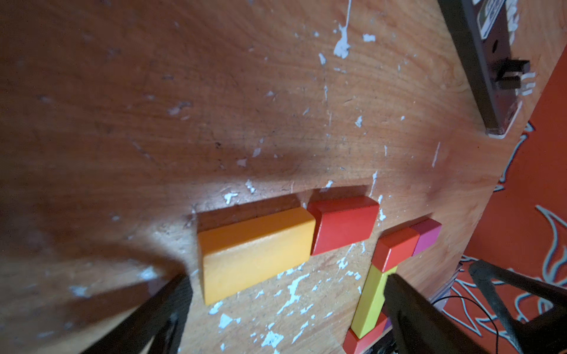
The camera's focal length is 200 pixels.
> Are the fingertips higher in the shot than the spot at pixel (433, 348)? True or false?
true
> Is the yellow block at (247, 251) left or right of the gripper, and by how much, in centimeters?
1.8 centimetres left
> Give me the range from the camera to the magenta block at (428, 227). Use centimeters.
24.0 centimetres
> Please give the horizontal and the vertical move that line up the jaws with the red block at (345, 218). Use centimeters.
3.8 centimetres right; 0.5 centimetres up
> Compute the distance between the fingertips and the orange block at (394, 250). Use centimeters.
14.7 centimetres
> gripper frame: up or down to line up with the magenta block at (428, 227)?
down
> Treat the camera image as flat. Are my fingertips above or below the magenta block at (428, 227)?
below
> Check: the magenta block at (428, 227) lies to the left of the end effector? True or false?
false
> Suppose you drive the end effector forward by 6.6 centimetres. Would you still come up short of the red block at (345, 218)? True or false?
false
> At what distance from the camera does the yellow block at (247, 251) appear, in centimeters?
9.0 centimetres
